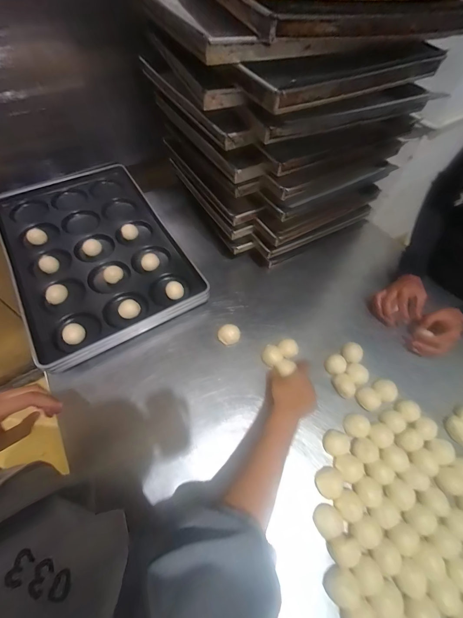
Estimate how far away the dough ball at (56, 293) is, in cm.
65.2
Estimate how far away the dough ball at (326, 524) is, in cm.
47.8
